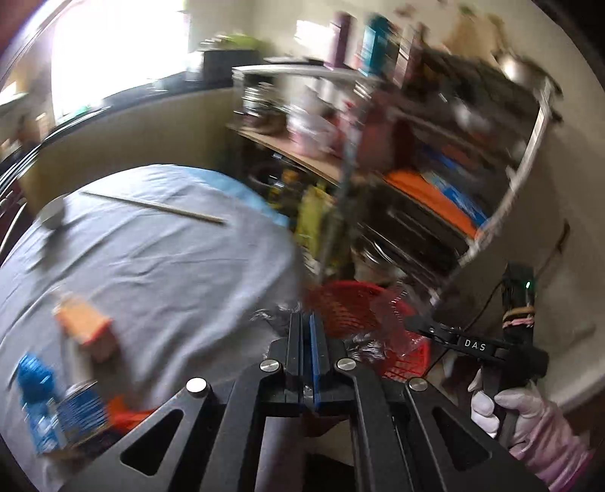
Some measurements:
Need the closer of the spot at pixel x=242, y=199 and the spot at pixel x=185, y=427 to the camera.
=> The closer one is the spot at pixel x=185, y=427.
Need the closer of the spot at pixel x=287, y=99 and the spot at pixel x=281, y=384 to the camera.
=> The closer one is the spot at pixel x=281, y=384.
Need the closer of the spot at pixel x=488, y=156 and the spot at pixel x=451, y=239 to the camera.
=> The closer one is the spot at pixel x=488, y=156.
Work out how far the spot at pixel x=166, y=129 is from the camera's viewpoint.
=> Roughly 112.0 centimetres.
Calculate the distance from the spot at pixel x=451, y=239 to the spot at pixel x=287, y=99.
=> It's about 129.7 centimetres.
Q: distance between the spot at pixel x=166, y=129 and the spot at pixel x=281, y=384?
=> The distance is about 161.0 centimetres.
